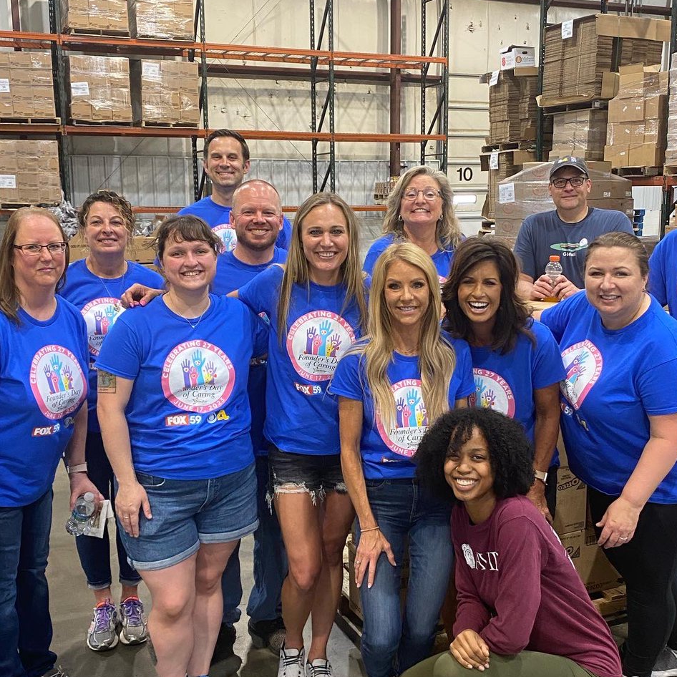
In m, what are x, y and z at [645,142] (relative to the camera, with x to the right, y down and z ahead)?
(2.50, -1.60, 6.13)

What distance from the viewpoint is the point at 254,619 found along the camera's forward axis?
10.3 feet

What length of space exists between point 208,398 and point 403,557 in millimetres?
1032

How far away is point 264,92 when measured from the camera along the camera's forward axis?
10.1 metres

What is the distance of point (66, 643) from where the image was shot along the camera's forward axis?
125 inches

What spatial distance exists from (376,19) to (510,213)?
5566mm

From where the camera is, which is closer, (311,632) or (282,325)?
(282,325)

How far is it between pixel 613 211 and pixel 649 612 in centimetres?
188

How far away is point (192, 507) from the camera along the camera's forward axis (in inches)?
92.9

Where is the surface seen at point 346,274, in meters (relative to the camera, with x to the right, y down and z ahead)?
(0.03, -0.21, 2.53)

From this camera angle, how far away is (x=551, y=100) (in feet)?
23.8

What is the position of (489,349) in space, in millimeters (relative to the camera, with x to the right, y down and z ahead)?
(502, 37, 2496)

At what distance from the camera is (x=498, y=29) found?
11074mm

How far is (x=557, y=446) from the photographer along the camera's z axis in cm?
301

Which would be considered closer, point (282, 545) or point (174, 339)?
point (174, 339)

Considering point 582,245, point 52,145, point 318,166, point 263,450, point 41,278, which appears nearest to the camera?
point 41,278

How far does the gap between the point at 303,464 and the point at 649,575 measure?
3.94 ft

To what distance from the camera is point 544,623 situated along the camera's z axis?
2155 mm

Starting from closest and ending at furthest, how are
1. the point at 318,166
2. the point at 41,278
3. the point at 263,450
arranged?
the point at 41,278, the point at 263,450, the point at 318,166

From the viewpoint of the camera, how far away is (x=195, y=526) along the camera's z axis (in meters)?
2.41

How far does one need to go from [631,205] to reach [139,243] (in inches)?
201

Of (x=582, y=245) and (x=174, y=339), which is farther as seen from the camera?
(x=582, y=245)

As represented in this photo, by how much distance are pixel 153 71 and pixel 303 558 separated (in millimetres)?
7387
